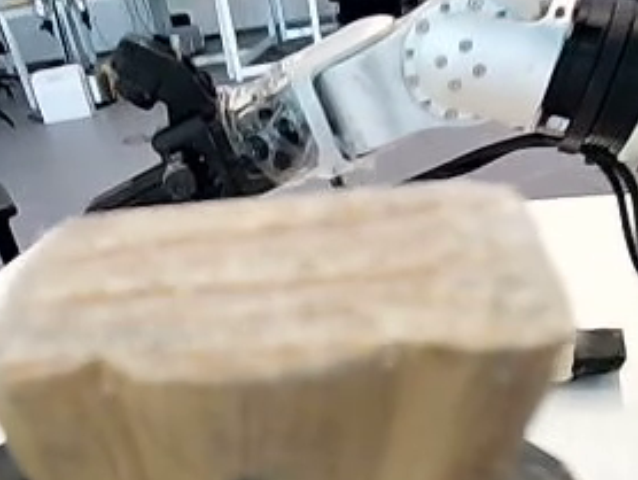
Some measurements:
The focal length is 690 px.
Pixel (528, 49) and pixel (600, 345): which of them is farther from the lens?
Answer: Pixel (600, 345)
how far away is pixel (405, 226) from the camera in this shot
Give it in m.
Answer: 0.065 meters
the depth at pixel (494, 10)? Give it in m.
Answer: 0.325 meters
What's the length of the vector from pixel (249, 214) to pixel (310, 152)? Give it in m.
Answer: 0.303 meters
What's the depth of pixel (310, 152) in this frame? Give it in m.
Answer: 0.368 meters
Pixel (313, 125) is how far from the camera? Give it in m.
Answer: 0.363 meters
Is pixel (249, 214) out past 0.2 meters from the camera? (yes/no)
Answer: No
